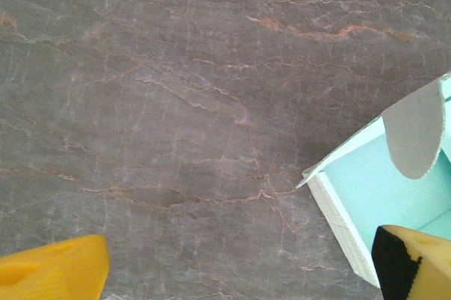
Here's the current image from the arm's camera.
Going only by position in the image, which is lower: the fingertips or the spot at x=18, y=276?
In the image, the spot at x=18, y=276 appears lower than the fingertips.
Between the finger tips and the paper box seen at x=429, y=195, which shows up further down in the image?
In the image, the finger tips appear further down.
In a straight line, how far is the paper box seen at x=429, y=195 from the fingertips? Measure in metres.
0.263 metres from the fingertips.
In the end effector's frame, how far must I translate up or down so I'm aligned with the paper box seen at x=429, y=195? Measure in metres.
It's 0.102 metres down.
